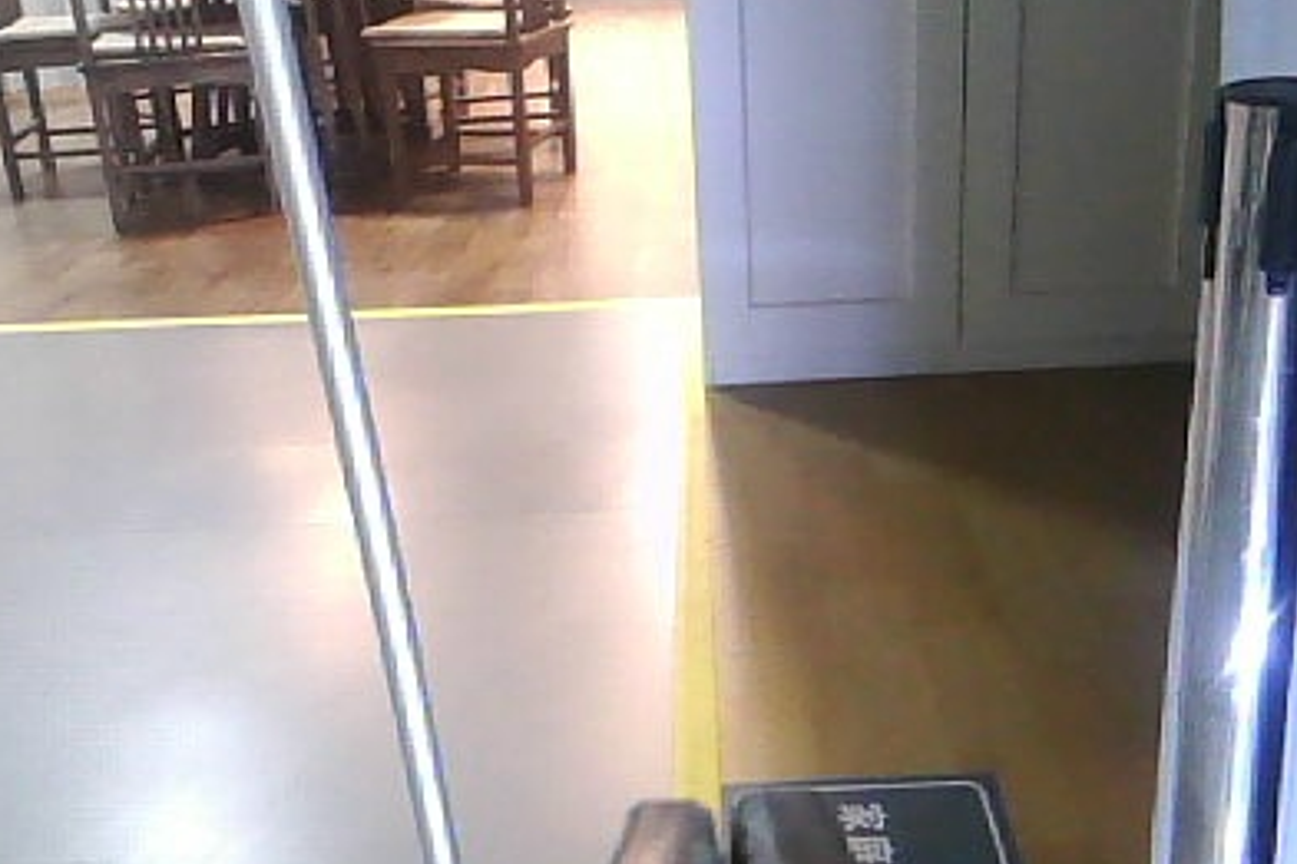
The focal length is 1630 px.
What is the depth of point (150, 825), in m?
1.814
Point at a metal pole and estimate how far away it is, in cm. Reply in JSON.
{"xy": [1282, 130], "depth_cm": 81.1}
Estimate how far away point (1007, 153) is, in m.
2.841
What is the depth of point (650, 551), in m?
2.388
